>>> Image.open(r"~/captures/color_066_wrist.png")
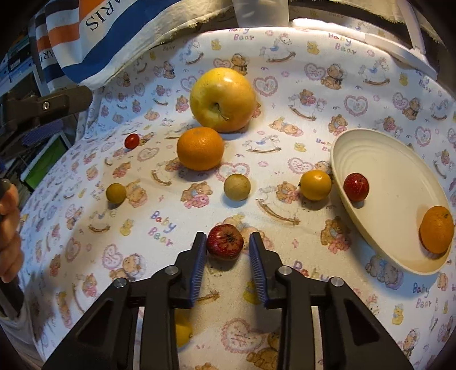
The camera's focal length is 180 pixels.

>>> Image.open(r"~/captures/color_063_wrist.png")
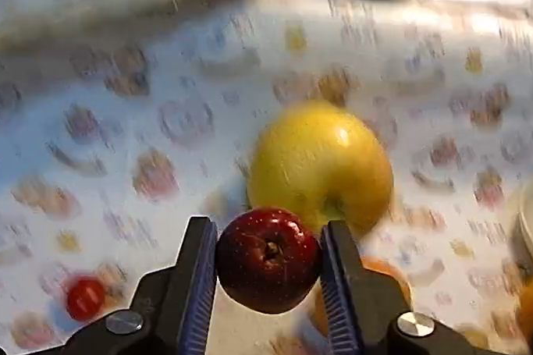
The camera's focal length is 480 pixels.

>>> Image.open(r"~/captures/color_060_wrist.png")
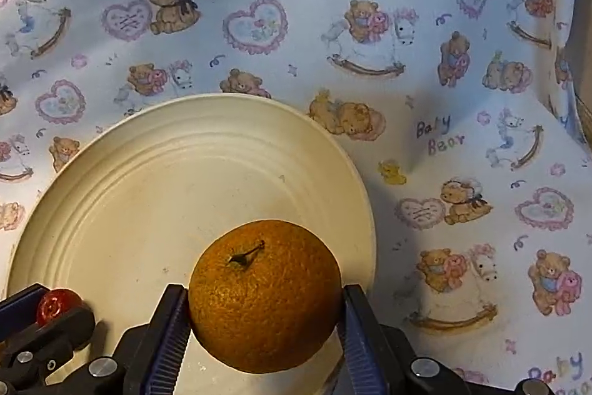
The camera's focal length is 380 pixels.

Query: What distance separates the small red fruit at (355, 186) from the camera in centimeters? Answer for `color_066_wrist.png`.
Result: 12.4 cm
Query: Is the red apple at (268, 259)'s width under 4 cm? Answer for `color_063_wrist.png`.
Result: yep
